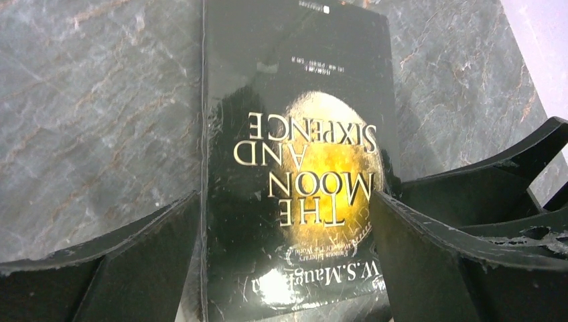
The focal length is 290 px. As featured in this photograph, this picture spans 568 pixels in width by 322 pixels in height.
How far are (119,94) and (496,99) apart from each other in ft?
1.267

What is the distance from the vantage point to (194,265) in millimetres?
167

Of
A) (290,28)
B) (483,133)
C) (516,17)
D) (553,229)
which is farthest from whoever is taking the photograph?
(516,17)

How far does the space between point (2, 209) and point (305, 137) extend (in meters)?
0.158

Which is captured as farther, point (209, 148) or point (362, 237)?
point (362, 237)

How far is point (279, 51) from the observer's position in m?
0.188

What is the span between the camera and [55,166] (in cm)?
14.3

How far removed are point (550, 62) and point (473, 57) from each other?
0.610 feet

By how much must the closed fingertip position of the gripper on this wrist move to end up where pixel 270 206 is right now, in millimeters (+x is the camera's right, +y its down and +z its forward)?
(-9, 8, 23)

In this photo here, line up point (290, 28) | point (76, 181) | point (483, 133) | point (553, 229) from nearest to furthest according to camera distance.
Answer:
point (553, 229)
point (76, 181)
point (290, 28)
point (483, 133)

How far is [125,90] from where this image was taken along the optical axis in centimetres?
16.1

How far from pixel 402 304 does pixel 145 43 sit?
0.186 m

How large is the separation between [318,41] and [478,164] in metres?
0.145

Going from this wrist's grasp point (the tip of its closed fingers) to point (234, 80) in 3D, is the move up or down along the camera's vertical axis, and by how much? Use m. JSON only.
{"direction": "up", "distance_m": 0.066}

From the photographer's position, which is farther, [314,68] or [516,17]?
[516,17]

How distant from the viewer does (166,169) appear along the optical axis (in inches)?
6.55

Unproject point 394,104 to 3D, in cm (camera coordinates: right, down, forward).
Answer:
(8.4, -4.6, 23.1)

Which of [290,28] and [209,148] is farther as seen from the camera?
[290,28]

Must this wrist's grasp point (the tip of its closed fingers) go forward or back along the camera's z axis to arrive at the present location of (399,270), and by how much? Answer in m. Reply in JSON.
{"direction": "back", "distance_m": 0.041}

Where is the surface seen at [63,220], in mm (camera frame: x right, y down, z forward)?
(-112, 29, 142)

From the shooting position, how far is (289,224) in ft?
0.580

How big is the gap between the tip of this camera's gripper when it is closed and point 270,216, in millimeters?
28

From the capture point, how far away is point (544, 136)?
0.185m

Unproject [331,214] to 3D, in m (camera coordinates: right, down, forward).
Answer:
(0.029, 0.035, 0.192)

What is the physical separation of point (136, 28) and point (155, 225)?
128 mm

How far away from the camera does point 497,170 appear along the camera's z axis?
0.200 meters

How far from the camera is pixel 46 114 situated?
14.4cm
